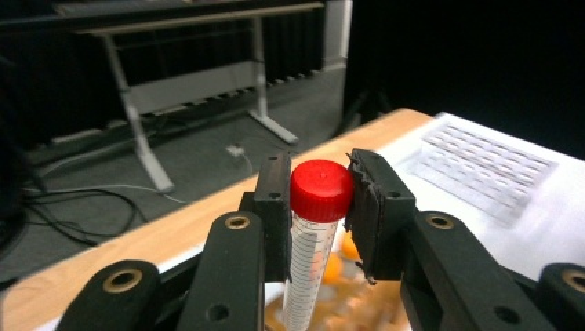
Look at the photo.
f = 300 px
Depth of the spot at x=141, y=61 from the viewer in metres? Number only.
1.75

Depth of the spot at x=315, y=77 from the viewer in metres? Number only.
2.67

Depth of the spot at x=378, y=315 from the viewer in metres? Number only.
0.28

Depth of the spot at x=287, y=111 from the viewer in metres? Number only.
2.13

